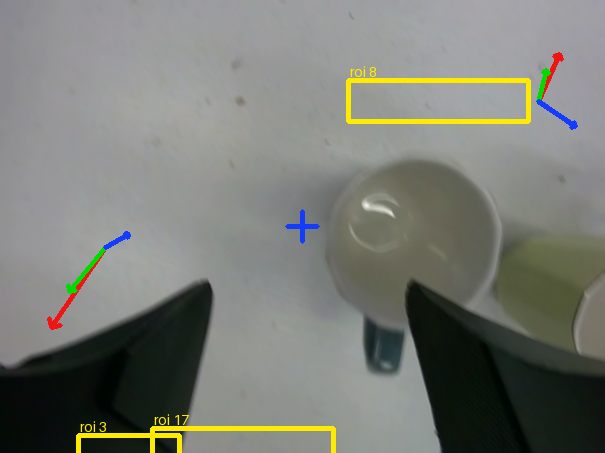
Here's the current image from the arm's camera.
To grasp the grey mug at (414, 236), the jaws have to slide right.
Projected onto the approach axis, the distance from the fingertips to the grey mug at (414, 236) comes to ninety-three millimetres.
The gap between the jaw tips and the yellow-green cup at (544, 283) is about one hundred forty-nine millimetres.
